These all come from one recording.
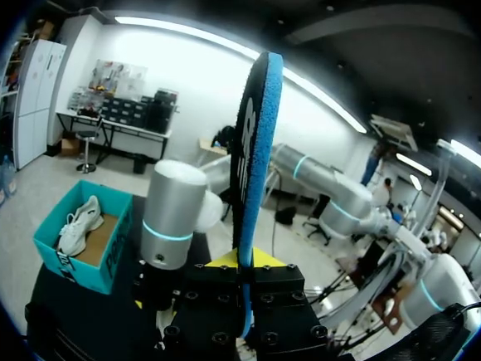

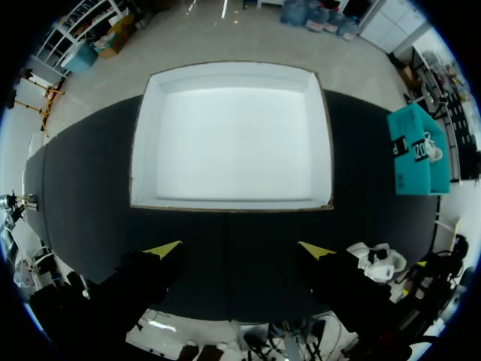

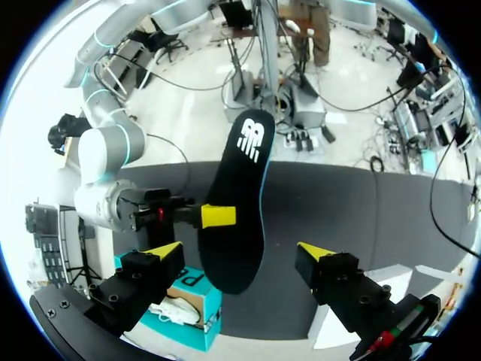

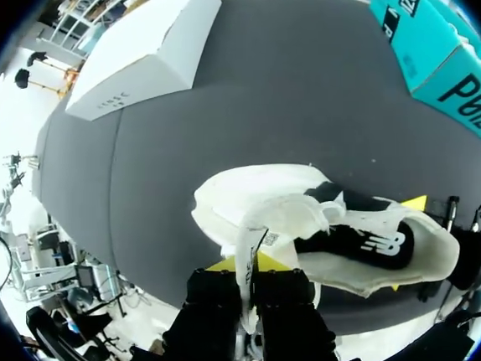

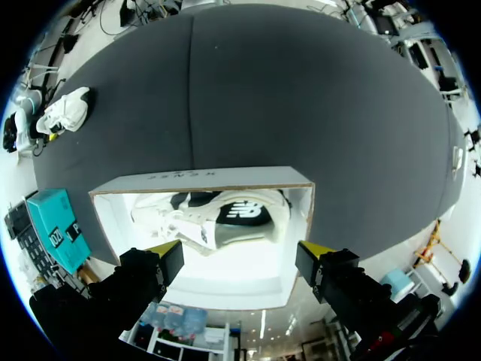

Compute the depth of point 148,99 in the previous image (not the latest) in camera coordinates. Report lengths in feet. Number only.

0.9

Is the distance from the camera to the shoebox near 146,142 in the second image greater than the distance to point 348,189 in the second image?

Nope

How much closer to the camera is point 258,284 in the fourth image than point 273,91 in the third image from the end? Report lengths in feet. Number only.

3.1

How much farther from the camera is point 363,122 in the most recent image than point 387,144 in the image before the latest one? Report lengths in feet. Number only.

0.2

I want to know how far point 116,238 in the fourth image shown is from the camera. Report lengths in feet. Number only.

1.0

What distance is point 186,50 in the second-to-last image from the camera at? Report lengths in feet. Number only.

0.7

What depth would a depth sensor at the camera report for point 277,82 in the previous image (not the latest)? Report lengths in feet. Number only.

0.7

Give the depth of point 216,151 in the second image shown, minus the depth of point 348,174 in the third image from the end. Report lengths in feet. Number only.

-0.4

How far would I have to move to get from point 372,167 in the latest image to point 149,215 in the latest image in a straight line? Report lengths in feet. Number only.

1.5

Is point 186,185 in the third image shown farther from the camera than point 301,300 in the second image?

Yep

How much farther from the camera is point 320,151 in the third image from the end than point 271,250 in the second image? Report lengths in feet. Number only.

2.5

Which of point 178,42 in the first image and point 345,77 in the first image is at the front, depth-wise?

point 178,42 in the first image

